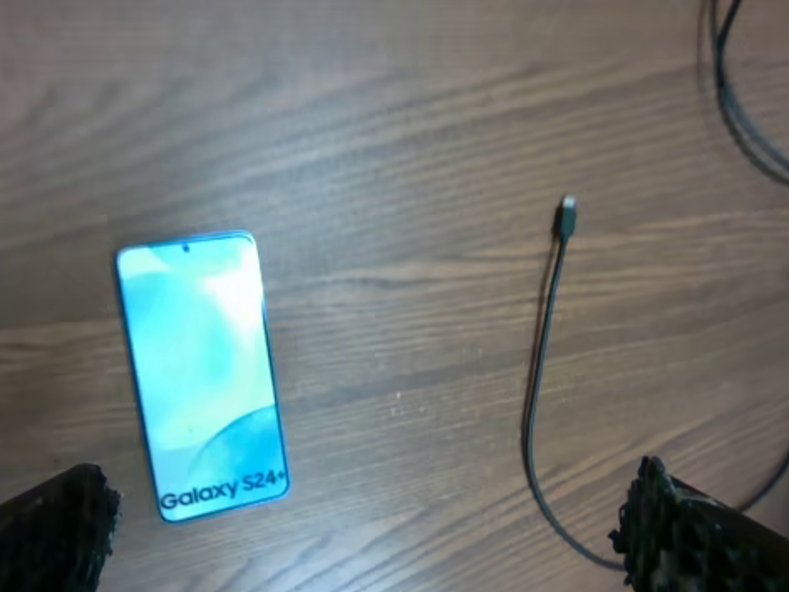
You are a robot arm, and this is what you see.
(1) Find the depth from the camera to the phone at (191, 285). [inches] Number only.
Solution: 11.9
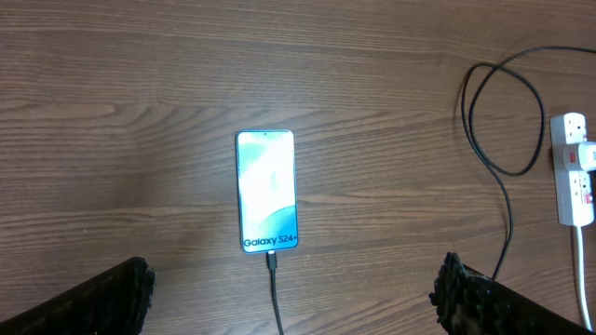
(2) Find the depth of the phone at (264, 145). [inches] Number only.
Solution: 15.7
